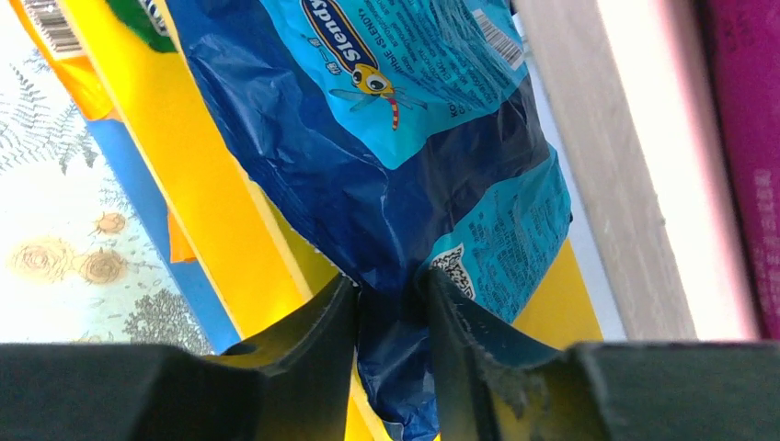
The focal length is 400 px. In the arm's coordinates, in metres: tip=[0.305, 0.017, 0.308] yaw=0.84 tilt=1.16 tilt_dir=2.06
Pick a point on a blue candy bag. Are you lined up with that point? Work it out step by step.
Blue candy bag: pixel (366, 92)
Where the gripper would land if it went straight down: (391, 273)
Offset right in the image ≈ -0.030 m
Offset up in the image ≈ 0.052 m
Image right, in the arm's axes = (cos(yaw), sin(yaw)) = (cos(0.84), sin(0.84)) = (0.667, 0.745)
Image up, in the arm's axes = (-sin(yaw), cos(yaw)) = (-0.745, 0.667)
Move = offset right × image right + offset up × image up = -0.030 × (0.667, 0.745) + 0.052 × (-0.745, 0.667) = (-0.059, 0.012) m
New position = tip + move = (0.305, 0.017) + (-0.059, 0.012) = (0.246, 0.029) m
Length of the move = √((-0.059)² + 0.012²) = 0.060 m
Lined up (within 0.02 m)? 0.060 ≥ 0.02, so no
